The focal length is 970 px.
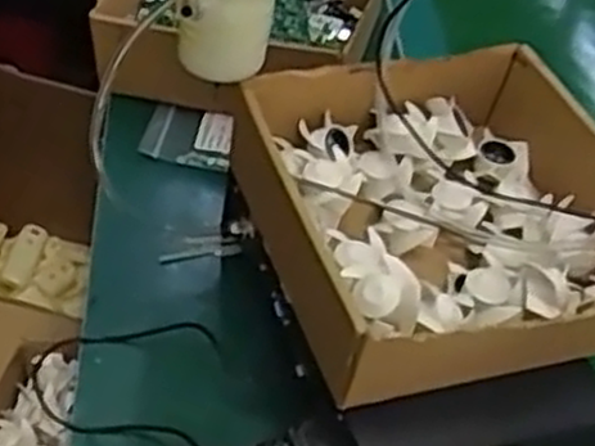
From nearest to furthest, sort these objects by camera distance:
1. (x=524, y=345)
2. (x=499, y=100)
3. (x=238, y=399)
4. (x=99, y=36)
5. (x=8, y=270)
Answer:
(x=524, y=345) < (x=238, y=399) < (x=499, y=100) < (x=99, y=36) < (x=8, y=270)

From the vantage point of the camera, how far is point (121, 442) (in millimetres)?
565

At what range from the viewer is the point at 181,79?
0.76 m

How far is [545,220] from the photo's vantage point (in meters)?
0.59

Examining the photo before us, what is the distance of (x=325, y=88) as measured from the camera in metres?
0.62

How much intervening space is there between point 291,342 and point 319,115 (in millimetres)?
147

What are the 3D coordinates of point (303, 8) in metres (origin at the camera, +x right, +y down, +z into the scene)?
(0.005, -0.180, 0.819)

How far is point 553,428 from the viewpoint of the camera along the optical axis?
546mm

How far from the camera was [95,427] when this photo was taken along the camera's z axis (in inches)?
22.69

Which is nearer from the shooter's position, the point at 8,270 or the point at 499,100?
the point at 499,100

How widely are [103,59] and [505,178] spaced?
1.058 feet

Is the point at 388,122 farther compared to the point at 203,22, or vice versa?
the point at 388,122

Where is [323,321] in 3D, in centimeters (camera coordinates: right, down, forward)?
(1.2, 5.0, 50.8)

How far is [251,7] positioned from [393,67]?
129mm

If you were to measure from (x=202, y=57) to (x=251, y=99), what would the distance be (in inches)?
1.86

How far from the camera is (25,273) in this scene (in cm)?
143.7

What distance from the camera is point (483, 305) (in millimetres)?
552

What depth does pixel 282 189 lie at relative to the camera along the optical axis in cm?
54.4

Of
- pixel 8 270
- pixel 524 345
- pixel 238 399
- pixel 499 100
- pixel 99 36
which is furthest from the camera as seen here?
pixel 8 270

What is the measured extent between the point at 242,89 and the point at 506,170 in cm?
19.0

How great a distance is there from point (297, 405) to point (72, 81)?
87.9 centimetres

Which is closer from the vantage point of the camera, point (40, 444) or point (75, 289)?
point (40, 444)

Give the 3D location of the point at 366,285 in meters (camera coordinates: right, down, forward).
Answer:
(0.036, 0.033, 0.525)
